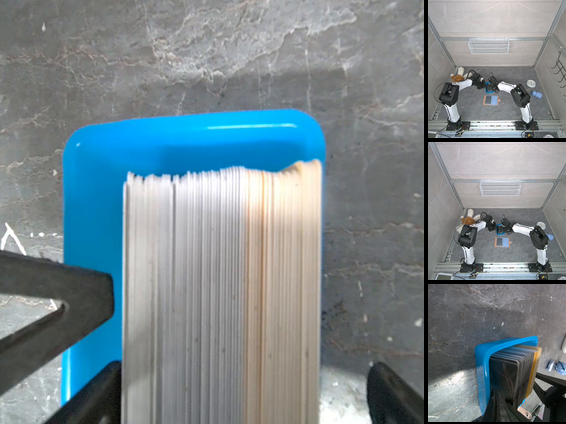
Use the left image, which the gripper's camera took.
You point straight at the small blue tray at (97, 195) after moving 58 mm to the left and 48 mm up.
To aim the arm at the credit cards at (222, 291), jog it 7 mm to the left and 36 mm up.
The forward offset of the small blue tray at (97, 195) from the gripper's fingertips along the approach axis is 38 mm.
